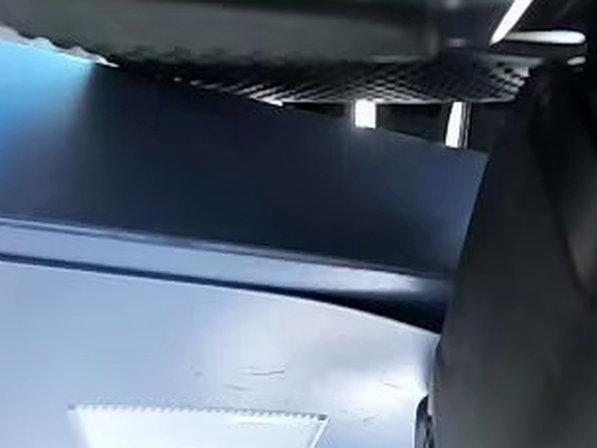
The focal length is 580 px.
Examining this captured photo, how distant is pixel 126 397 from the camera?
0.122 meters

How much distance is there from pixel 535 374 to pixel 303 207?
0.156ft

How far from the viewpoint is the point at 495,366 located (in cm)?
6.4

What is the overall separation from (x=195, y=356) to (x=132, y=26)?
0.198 feet

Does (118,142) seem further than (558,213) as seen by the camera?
Yes

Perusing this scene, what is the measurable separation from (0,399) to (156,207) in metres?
0.064

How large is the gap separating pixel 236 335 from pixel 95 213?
0.029 metres

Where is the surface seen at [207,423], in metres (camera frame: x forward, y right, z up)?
(0.124, -0.019, -0.042)

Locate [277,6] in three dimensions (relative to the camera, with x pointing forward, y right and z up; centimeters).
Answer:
(5.5, -0.2, 1.9)

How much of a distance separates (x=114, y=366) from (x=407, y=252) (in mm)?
61

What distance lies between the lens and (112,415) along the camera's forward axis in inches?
5.00

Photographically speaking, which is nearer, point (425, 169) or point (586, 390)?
point (586, 390)

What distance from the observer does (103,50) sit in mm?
79

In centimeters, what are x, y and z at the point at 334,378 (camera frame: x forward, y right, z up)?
(10.5, 0.7, -2.8)

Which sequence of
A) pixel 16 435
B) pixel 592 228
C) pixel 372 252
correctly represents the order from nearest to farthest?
1. pixel 592 228
2. pixel 372 252
3. pixel 16 435

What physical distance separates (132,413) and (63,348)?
2.3cm

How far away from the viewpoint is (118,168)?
0.099 meters

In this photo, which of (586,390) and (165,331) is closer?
(586,390)

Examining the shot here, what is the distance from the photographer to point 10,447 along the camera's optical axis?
5.48 inches

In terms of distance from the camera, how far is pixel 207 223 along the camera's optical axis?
92 millimetres

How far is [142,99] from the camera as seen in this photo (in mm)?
113

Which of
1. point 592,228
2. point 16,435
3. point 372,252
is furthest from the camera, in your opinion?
point 16,435

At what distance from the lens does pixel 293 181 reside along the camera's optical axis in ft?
0.326
